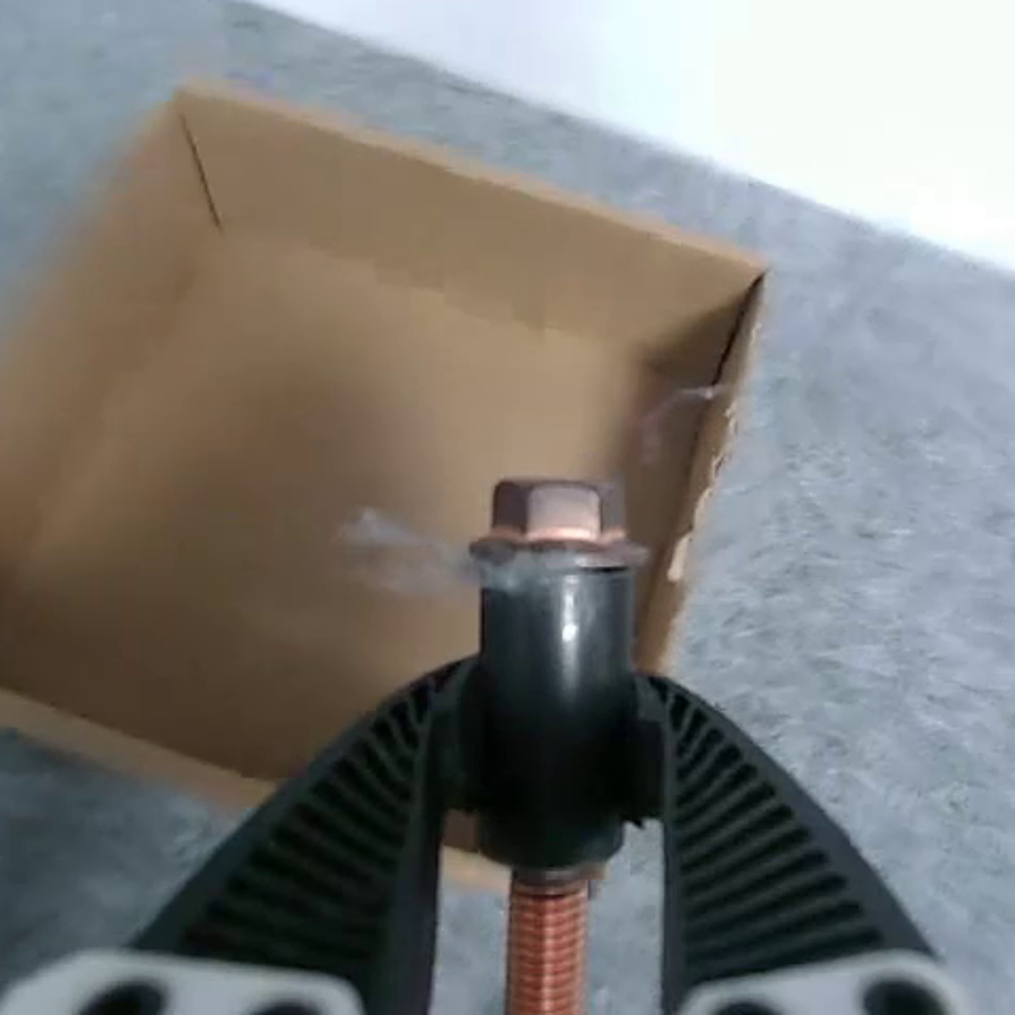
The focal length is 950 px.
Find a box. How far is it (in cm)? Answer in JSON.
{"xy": [305, 322], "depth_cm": 28.0}
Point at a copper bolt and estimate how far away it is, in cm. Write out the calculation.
Location: (548, 910)
Opposite edges: (507, 944), (586, 946)
Size in the image = sqrt((586 - 507)^2 + (946 - 944)^2) = 79 px
Physical size: about 1.0 cm
Distance = focal length * physical size / size in the image = 950 * 1.0 / 79 = 12.0 cm
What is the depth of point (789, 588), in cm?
26.1
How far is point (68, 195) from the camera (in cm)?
29.2
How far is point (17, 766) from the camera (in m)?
0.220
